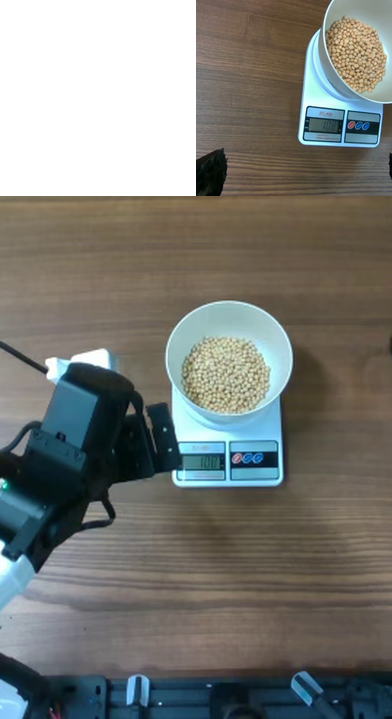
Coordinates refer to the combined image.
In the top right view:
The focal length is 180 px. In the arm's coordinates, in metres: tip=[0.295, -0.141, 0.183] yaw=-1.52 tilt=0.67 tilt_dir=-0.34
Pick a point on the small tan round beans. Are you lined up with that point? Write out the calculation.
Small tan round beans: at (355, 54)
Spot straight below the gripper: (275, 137)
Error right in the picture ≈ 0.111 m
Error up in the picture ≈ 0.130 m
Picture right, in the arm's axes = (cos(yaw), sin(yaw)) = (cos(-1.52), sin(-1.52)) = (0.051, -0.999)
Picture up, in the arm's axes = (-sin(yaw), cos(yaw)) = (0.999, 0.051)
Move = error right * picture right + error up * picture up = 0.111 * (0.051, -0.999) + 0.130 * (0.999, 0.051) = (0.136, -0.104) m
Target = tip + move = (0.295, -0.141) + (0.136, -0.104) = (0.431, -0.245) m
Distance to move = sqrt(0.136^2 + (-0.104)^2) = 0.171 m
Lined up (within 0.02 m)? 0.171 >= 0.02, so no
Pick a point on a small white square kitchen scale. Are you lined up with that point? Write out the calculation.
Small white square kitchen scale: at (313, 87)
Spot straight below the gripper: (275, 137)
Error right in the picture ≈ 0.053 m
Error up in the picture ≈ 0.078 m
Picture right, in the arm's axes = (cos(yaw), sin(yaw)) = (cos(-1.52), sin(-1.52)) = (0.051, -0.999)
Picture up, in the arm's axes = (-sin(yaw), cos(yaw)) = (0.999, 0.051)
Move = error right * picture right + error up * picture up = 0.053 * (0.051, -0.999) + 0.078 * (0.999, 0.051) = (0.081, -0.049) m
Target = tip + move = (0.295, -0.141) + (0.081, -0.049) = (0.376, -0.190) m
Distance to move = sqrt(0.081^2 + (-0.049)^2) = 0.095 m
Lined up (within 0.02 m)? 0.095 >= 0.02, so no
